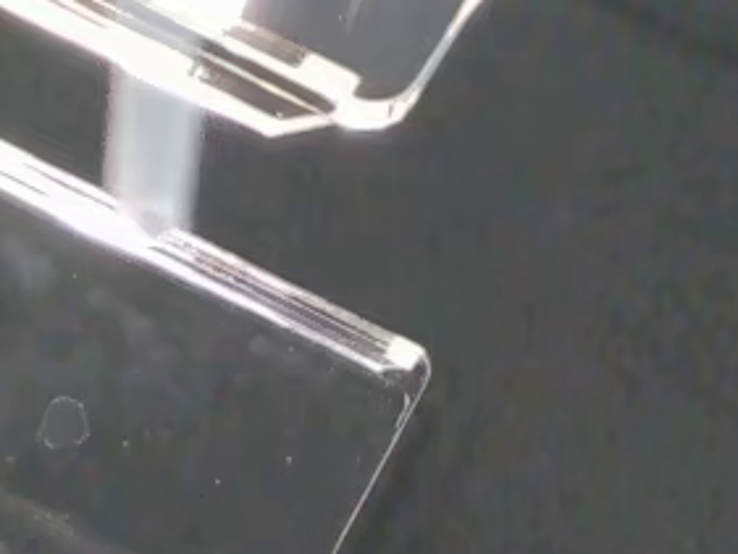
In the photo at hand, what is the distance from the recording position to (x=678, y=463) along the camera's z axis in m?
0.352

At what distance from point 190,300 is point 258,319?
15mm

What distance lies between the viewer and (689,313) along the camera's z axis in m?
0.372

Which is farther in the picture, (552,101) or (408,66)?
(552,101)

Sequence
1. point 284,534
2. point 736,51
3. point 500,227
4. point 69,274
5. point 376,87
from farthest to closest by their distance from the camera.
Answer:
point 736,51
point 500,227
point 69,274
point 284,534
point 376,87

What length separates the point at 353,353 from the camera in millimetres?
353

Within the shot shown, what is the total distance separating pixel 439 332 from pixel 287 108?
0.678 ft

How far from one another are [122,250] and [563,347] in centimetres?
10.1

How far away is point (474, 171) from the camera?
38.5 cm

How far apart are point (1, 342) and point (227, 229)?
5.7 cm

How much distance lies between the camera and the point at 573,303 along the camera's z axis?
369 mm

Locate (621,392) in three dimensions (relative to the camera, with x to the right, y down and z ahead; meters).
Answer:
(0.057, 0.026, 0.359)

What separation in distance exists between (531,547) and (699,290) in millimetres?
80

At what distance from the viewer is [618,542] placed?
0.340 metres

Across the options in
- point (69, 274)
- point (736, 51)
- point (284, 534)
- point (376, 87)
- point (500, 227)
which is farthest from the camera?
point (736, 51)

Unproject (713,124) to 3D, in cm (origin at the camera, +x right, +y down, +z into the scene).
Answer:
(8.6, -3.8, 40.3)

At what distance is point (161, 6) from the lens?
159mm

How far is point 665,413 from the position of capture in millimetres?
358

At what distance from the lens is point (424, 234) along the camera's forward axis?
0.373 m

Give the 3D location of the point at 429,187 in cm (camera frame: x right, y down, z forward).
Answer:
(1.4, -2.1, 38.1)

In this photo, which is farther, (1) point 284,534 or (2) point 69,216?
(2) point 69,216

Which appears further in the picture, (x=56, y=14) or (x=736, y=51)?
(x=736, y=51)
